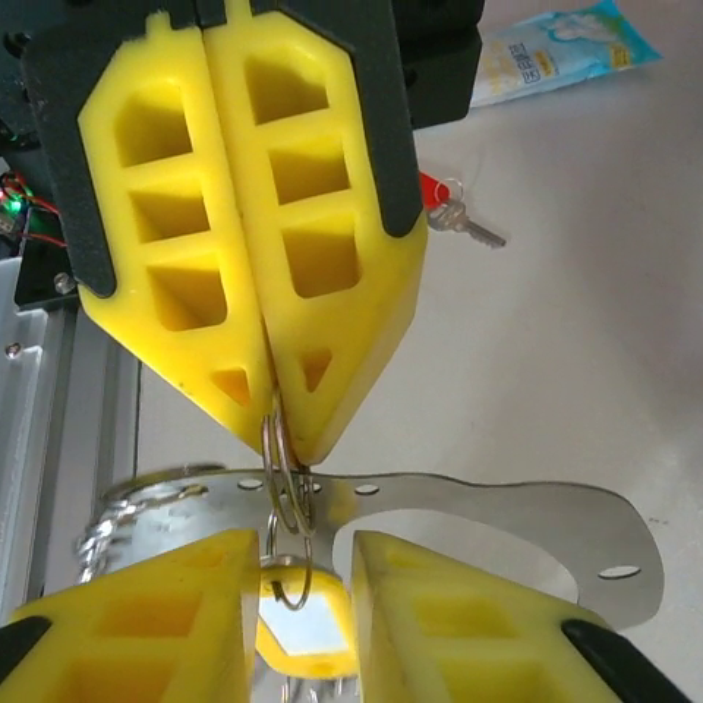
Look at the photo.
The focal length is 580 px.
Is nudging the red-headed key near <437, 191> to the left in the camera frame the way to close the gap between it and the gripper?
A. no
B. yes
B.

Someone facing the camera is told to glance toward the flat silver plate near <522, 516>. With 12 o'clock straight ahead, should they glance nearer 3 o'clock or 9 o'clock?
A. 3 o'clock
B. 9 o'clock
B.

